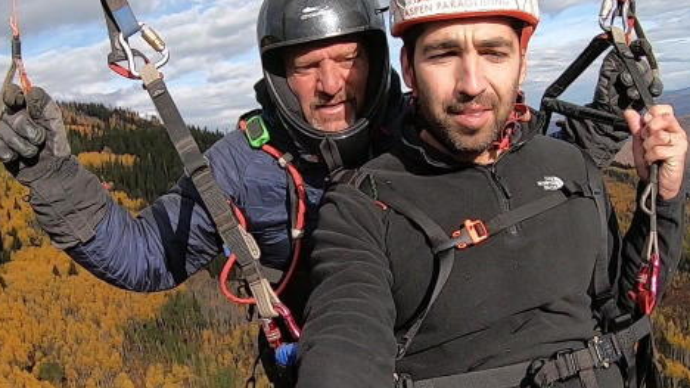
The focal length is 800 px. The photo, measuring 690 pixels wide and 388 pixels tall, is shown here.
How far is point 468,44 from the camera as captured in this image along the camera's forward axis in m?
2.70

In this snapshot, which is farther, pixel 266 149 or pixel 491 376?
pixel 266 149

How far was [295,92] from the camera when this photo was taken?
147 inches

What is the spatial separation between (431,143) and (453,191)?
0.19 m

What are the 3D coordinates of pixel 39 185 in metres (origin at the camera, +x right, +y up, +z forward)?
(-1.17, 0.03, 3.08)

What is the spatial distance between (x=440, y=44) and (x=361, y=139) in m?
0.84

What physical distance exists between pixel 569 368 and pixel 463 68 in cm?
106

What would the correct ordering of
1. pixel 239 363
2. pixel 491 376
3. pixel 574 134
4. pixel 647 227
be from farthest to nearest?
pixel 239 363 > pixel 574 134 > pixel 647 227 > pixel 491 376

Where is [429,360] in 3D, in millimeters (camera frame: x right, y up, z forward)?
(279, -547, 2615)

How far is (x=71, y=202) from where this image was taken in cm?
316

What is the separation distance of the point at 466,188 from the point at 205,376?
6.12 meters

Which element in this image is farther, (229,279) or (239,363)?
(239,363)

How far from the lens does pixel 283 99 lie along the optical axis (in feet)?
12.1

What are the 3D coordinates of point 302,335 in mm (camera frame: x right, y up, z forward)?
(-122, -413, 2330)

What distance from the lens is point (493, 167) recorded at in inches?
110

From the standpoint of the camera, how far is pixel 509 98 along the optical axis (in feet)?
9.01

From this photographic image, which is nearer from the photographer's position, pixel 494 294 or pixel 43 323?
pixel 494 294

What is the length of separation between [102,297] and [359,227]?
7.75 meters

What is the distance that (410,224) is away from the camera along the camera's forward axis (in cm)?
262

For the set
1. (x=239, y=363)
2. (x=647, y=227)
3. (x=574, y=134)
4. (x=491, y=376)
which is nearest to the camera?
(x=491, y=376)

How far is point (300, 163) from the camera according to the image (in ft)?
11.6

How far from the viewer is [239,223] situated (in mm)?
3169

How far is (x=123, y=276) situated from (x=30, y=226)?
8.82m
